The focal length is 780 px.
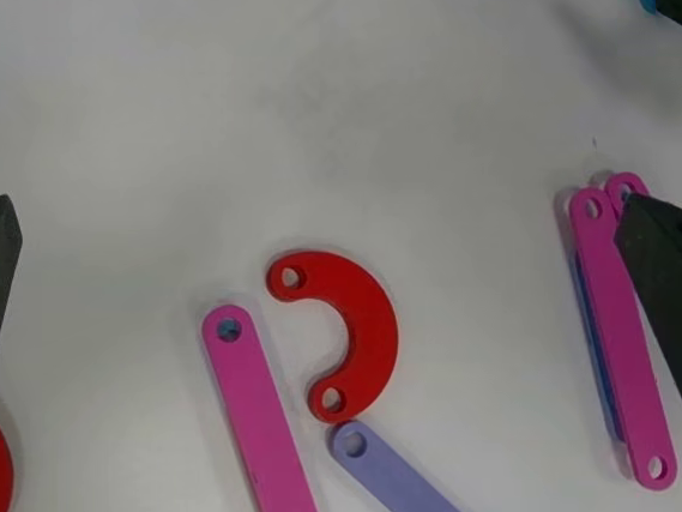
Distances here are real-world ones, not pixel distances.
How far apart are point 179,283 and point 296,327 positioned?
5.0 centimetres

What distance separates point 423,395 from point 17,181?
0.183 metres

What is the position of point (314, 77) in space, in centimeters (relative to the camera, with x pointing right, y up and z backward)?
(-1.2, 7.6, -32.9)

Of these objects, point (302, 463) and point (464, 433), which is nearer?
point (302, 463)

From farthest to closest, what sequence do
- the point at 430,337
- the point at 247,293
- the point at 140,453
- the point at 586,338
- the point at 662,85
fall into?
the point at 662,85 → the point at 586,338 → the point at 430,337 → the point at 247,293 → the point at 140,453

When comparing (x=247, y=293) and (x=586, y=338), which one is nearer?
(x=247, y=293)

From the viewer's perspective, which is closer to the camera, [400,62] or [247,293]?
[247,293]

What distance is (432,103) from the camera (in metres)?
0.344

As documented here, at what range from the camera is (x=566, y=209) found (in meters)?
0.356

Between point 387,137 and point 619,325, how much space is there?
12.7cm

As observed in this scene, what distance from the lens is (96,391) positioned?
28.2 cm

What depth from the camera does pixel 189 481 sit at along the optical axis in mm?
288

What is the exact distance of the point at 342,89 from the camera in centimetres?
33.2

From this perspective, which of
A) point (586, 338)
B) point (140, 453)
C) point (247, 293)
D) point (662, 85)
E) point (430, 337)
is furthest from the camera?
point (662, 85)

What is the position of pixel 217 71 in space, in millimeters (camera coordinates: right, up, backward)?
(-51, 76, -317)

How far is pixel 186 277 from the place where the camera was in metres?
0.299

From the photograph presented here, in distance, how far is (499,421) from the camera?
0.330 m

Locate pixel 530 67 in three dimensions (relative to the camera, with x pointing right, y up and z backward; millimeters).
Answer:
(85, 86, -362)

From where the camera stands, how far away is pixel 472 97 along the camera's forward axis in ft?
1.150

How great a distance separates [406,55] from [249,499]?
0.651 ft

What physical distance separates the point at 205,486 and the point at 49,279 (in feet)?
0.321

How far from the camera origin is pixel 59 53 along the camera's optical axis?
11.73 inches

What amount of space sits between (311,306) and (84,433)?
0.329 ft
